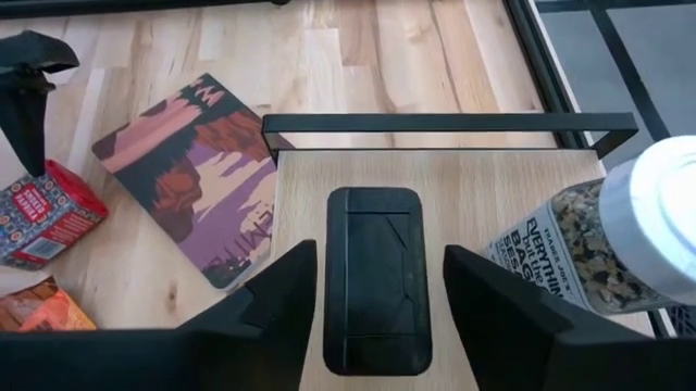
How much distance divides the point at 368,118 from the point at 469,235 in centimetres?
8.4

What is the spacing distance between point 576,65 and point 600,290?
1653 millimetres

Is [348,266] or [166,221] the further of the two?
[166,221]

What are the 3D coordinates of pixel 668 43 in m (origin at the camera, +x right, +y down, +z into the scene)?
(1.327, -0.643, 1.453)

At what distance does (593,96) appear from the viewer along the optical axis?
1.352 metres

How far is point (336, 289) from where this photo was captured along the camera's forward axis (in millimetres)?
103

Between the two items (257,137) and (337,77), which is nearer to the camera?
(257,137)

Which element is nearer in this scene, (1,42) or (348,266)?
(348,266)

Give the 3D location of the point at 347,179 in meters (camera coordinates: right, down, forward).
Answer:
(-0.001, -0.011, 0.207)

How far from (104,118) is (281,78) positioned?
8.12 inches

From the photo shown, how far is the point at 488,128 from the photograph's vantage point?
0.592 feet

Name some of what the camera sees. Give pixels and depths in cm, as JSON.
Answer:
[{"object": "dark-topped tin", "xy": [375, 276], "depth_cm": 10.4}, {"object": "white-capped seasoning jar", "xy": [609, 239], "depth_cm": 9.5}]

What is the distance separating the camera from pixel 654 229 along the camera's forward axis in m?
0.085

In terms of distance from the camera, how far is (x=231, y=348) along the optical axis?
46mm

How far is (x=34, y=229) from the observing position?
0.991ft

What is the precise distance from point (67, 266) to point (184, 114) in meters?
0.190

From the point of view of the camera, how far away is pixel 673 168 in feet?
0.296

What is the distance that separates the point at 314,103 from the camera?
40.7 cm
